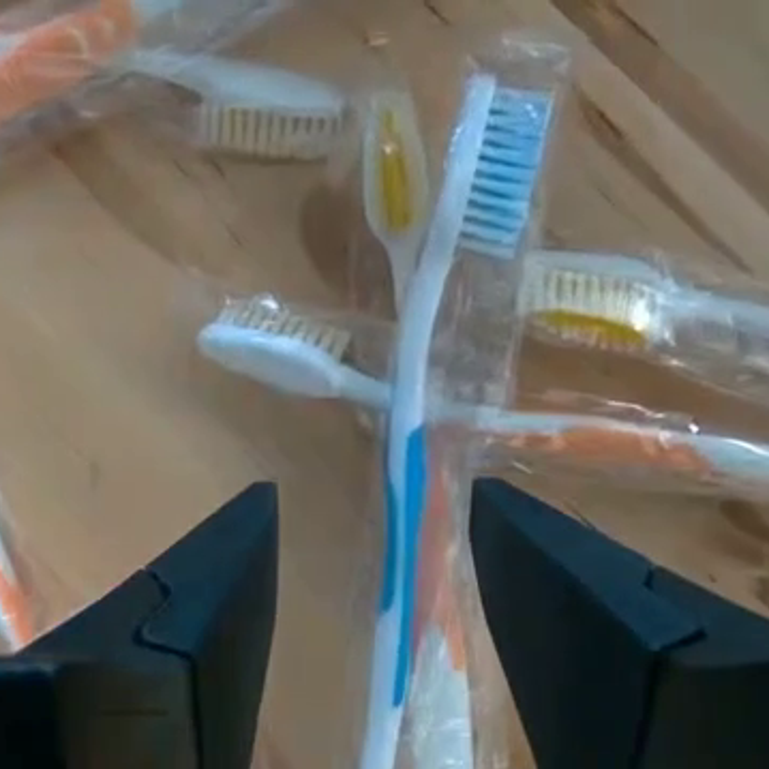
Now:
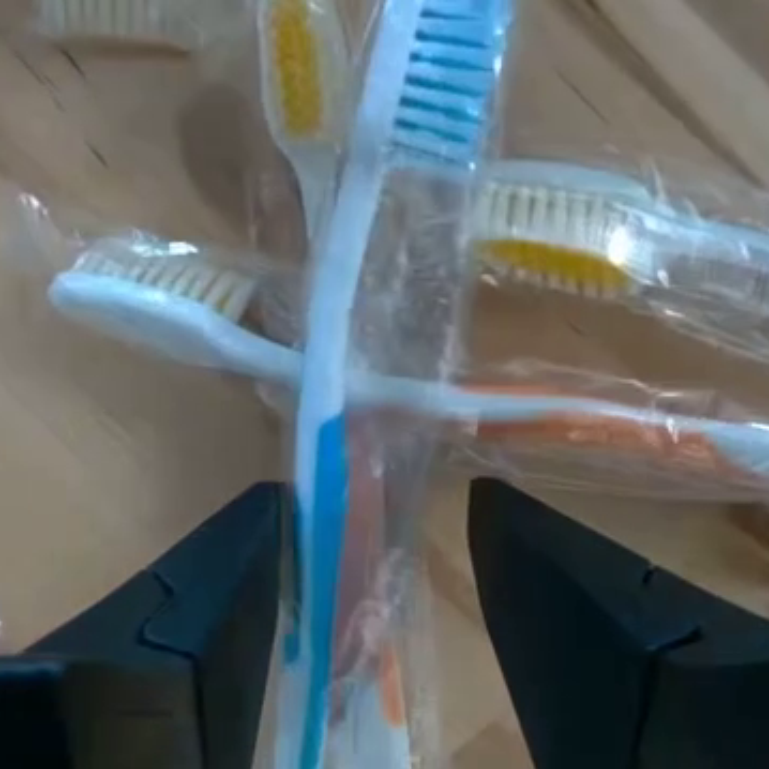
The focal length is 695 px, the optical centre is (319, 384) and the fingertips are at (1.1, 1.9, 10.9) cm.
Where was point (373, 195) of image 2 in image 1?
[445, 271]
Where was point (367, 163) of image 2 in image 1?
[442, 248]
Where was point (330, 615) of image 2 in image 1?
[422, 583]
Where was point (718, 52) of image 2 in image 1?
[712, 171]
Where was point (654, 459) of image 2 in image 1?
[649, 463]
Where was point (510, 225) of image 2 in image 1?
[559, 299]
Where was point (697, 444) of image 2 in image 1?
[680, 452]
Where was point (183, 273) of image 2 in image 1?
[300, 325]
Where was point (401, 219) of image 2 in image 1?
[467, 289]
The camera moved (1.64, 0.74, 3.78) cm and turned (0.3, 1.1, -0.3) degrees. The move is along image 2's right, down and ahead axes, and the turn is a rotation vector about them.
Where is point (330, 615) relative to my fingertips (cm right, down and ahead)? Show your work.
Same point in image 1: (422, 583)
Lens distortion: small
With the camera's turn undone = (422, 583) rotated by (-0.3, -1.1, 0.3) degrees = (407, 587)
Disparity in x = 407 - 330 = 77 px
Pixels from centre = 407 - 319 = 88 px
Depth = (focal length * move right - pixels from centre * move ahead) / disparity = (695 * 1.64 - 88 * 3.78) / 77 = (1139.8 - 332.64) / 77 = 807.16 / 77 = 10.5 cm
Right of the camera = (x - centre x) * depth / focal length = (330 - 319) * 10.5 / 695 = 0.2 cm
Down from the camera = (y - centre y) * depth / focal length = (615 - 384) * 10.5 / 695 = 3.5 cm
From the fingertips = (right, down, depth) - fingertips = (0.2, 3.5, 10.5) - (1.1, 1.9, 10.9) = (-0.9, 1.6, -0.4) cm
Is that point where the fingertips would close? maybe
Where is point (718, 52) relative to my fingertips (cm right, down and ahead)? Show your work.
Same point in image 1: (712, 171)
Lens distortion: small
With the camera's turn undone = (712, 171) rotated by (-0.3, -1.1, 0.3) degrees = (695, 179)
Disparity in y = 179 - 52 = 127 px
Pixels from centre = 179 - 384 = -205 px
Depth = (focal length * move down - pixels from centre * move ahead) / disparity = (695 * 0.74 - (-205) * 3.78) / 127 = (514.3 - (-774.9)) / 127 = 1289.2 / 127 = 10.2 cm
Right of the camera = (x - centre x) * depth / focal length = (718 - 319) * 10.2 / 695 = 5.9 cm
Down from the camera = (y - centre y) * depth / focal length = (52 - 384) * 10.2 / 695 = -4.9 cm
From the fingertips = (right, down, depth) - fingertips = (5.9, -4.9, 10.2) - (1.1, 1.9, 10.9) = (4.8, -6.8, -0.7) cm
Is that point where the fingertips would close? no
